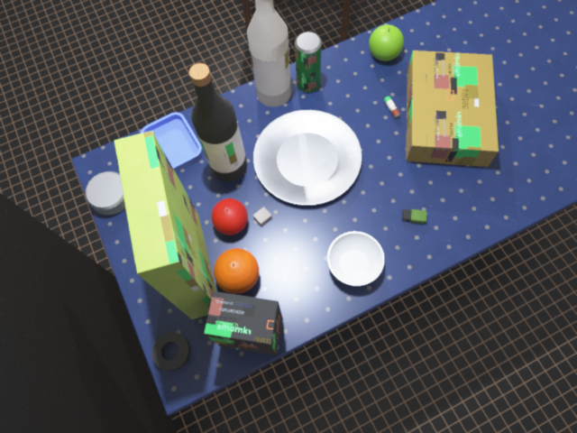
- does the tray seen at 176,140 exceed 60 cm in distance from the camera
= yes
- I'd like the distance from the camera to the plug seen at 415,216. (Unit: centimeters)
= 94.9
- How far into the scene is pixel 276,345, counting from the camera in centimeters?
= 83.2
- What is the Euclidean distance between the tray seen at 176,140 and the bottle seen at 216,127 in centimeters?
= 24.8
- How far away does pixel 494,236 sit from the point where this was shot in centimeters?
= 94.2
- Which one's nearer, the can seen at 105,193 or the bottle seen at 216,127?
= bottle
- Does the gap between the lens and pixel 41,151 exceed 100 cm?
= yes
- Find which of pixel 389,348 and pixel 31,394 lies farther from the camera.
= pixel 389,348
